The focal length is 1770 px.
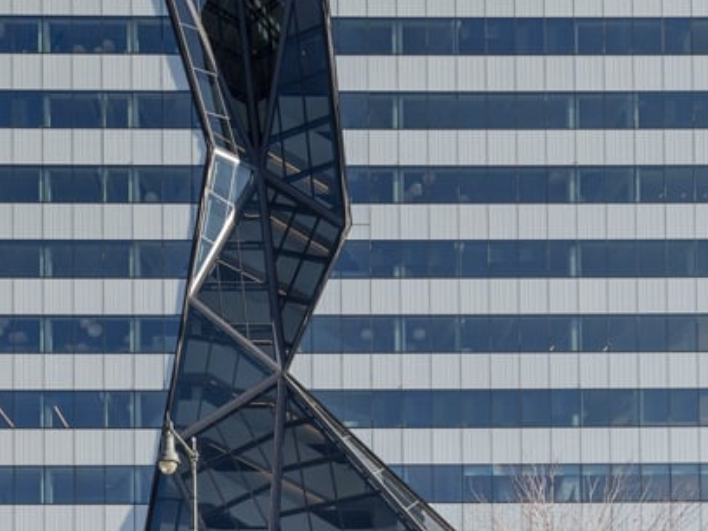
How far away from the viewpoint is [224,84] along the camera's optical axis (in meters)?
65.9

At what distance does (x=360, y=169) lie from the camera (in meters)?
63.5

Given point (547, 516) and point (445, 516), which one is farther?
point (445, 516)

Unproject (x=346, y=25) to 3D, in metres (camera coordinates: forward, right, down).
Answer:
(64.18, -0.28, -8.70)

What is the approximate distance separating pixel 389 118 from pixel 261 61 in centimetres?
594

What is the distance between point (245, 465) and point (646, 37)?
21.3m

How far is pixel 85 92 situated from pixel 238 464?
14630 millimetres

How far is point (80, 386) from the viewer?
63805mm

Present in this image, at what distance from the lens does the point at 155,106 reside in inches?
2538

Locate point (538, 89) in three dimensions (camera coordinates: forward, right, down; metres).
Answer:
(64.20, 6.72, -6.40)

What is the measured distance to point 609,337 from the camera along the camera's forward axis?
6303cm

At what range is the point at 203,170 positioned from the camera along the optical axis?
6406 cm

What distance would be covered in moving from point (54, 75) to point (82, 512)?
52.1 feet

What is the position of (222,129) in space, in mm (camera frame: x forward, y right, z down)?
(65205, -4809, -5004)

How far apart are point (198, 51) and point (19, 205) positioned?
8.61 meters

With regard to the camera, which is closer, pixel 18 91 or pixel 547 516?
pixel 547 516

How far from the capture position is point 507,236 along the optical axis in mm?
63548

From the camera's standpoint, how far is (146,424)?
63.5m

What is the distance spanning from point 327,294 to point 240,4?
12.2 m

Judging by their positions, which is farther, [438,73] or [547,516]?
[438,73]

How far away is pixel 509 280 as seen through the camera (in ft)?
208
